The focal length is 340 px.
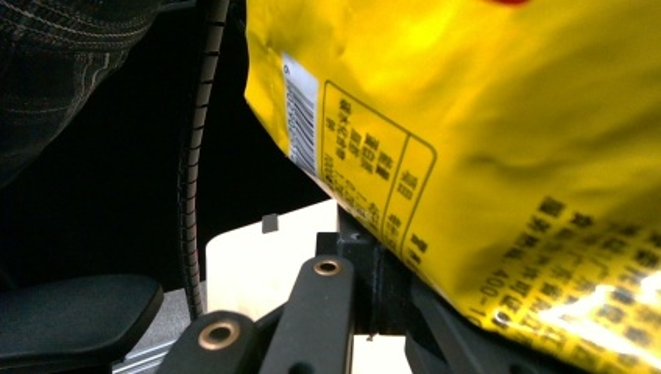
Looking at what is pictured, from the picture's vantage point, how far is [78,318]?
26.9 centimetres

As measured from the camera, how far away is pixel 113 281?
1.014 feet

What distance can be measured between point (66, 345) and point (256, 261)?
18.2 cm

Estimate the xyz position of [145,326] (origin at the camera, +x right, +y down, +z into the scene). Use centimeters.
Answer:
(-15.5, 11.8, 28.3)

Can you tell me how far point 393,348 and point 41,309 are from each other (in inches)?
11.38

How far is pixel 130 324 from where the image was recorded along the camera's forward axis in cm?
26.8

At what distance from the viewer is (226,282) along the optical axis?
36.1 centimetres

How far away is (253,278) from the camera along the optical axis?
1.182 feet

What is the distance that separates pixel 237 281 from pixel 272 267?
3.9 centimetres

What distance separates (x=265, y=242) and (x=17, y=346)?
0.769 feet

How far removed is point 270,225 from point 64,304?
0.23m

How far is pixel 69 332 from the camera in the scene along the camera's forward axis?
0.842ft

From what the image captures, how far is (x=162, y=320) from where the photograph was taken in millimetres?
1271

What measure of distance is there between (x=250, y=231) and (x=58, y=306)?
0.21 m

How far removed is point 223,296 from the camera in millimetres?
341

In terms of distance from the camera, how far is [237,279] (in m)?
0.36

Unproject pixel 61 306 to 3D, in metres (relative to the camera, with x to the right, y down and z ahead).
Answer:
(-0.225, 0.100, 0.282)

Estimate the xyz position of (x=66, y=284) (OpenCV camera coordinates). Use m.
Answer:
(-0.242, 0.089, 0.308)
